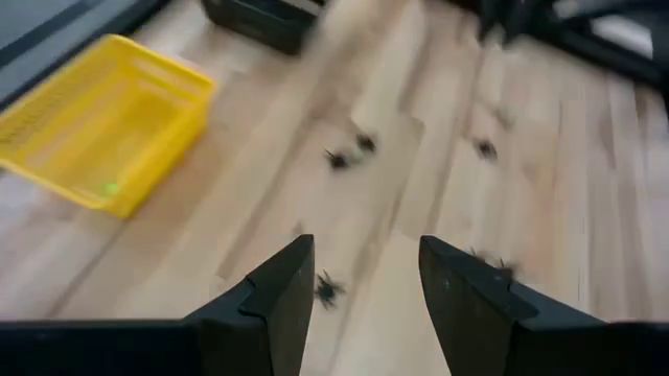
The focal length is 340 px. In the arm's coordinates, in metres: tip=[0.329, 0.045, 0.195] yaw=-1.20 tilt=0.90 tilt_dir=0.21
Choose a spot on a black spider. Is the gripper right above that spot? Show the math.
Black spider: at (328, 288)
Going straight down, the gripper lands at: (303, 336)
Error right in the image: about 0.021 m
Error up in the image: about 0.040 m
Image right, in the arm's axes = (cos(yaw), sin(yaw)) = (cos(-1.20), sin(-1.20)) = (0.362, -0.932)
Image up, in the arm's axes = (-sin(yaw), cos(yaw)) = (0.932, 0.362)
Move = error right * image right + error up * image up = 0.021 * (0.362, -0.932) + 0.040 * (0.932, 0.362) = (0.045, -0.005) m
Goal = tip + move = (0.329, 0.045) + (0.045, -0.005) = (0.374, 0.040) m
Distance to move = sqrt(0.045^2 + (-0.005)^2) = 0.045 m
Lined up (within 0.02 m)? 0.045 >= 0.02, so no
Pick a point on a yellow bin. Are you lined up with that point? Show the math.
Yellow bin: at (98, 131)
Going straight down, the gripper lands at: (303, 336)
Error right in the image: about -0.209 m
Error up in the image: about 0.177 m
Image right, in the arm's axes = (cos(yaw), sin(yaw)) = (cos(-1.20), sin(-1.20)) = (0.362, -0.932)
Image up, in the arm's axes = (-sin(yaw), cos(yaw)) = (0.932, 0.362)
Move = error right * image right + error up * image up = -0.209 * (0.362, -0.932) + 0.177 * (0.932, 0.362) = (0.089, 0.259) m
Goal = tip + move = (0.329, 0.045) + (0.089, 0.259) = (0.418, 0.304) m
Distance to move = sqrt(0.089^2 + 0.259^2) = 0.274 m
Lined up (within 0.02 m)? 0.274 >= 0.02, so no
